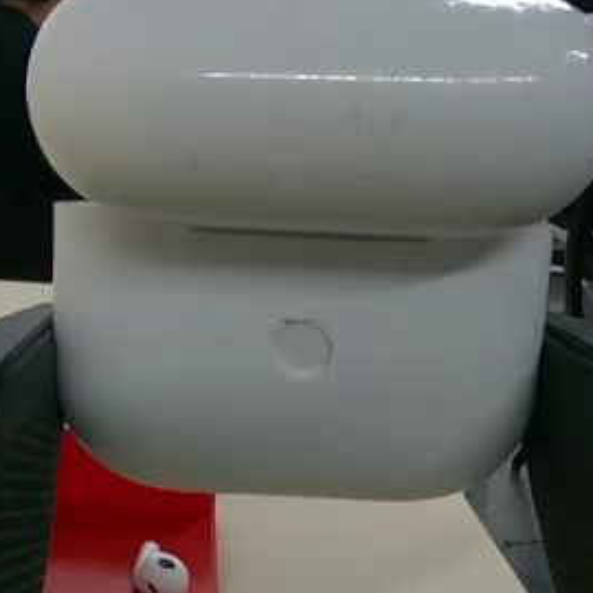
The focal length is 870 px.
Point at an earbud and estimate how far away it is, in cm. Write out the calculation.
Position in the image: (161, 578)
Edge pixels: (135, 564), (188, 577)
Span in pixels = sqrt((188 - 135)^2 + (577 - 564)^2) = 55 px
True span ≈ 1.7 cm
Depth = focal length * true span / span in pixels = 870 * 1.7 / 55 = 26.9 cm
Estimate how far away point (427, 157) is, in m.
0.073
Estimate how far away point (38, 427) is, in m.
0.083
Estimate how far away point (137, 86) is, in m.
0.073
